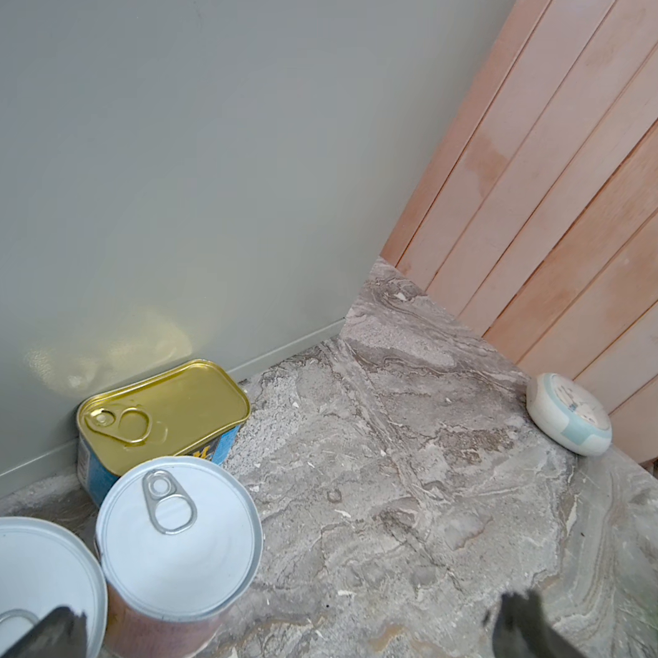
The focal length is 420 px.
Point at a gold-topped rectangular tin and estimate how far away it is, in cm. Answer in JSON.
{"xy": [161, 413], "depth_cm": 24.7}
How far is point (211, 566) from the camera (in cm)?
18.7
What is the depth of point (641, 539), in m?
0.426
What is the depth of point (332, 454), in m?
0.343
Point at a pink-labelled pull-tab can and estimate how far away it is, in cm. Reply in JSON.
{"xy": [177, 549], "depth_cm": 18.7}
